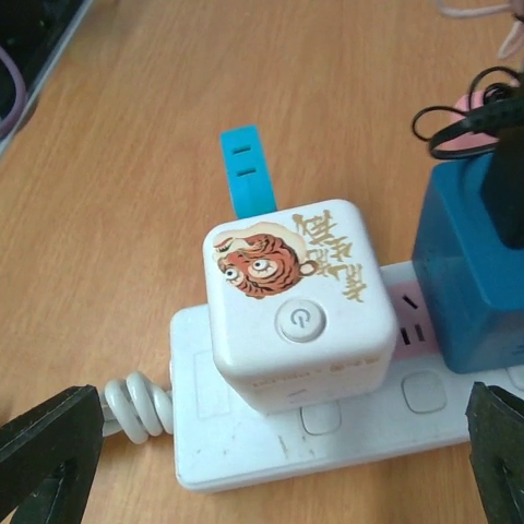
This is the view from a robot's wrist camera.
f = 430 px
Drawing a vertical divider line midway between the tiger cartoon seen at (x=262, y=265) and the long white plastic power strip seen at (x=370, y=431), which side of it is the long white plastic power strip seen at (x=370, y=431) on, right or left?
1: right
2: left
1
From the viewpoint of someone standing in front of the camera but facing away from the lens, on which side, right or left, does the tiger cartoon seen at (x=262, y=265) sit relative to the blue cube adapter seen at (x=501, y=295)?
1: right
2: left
2
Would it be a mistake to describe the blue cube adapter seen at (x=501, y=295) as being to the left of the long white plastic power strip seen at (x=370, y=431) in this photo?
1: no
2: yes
2
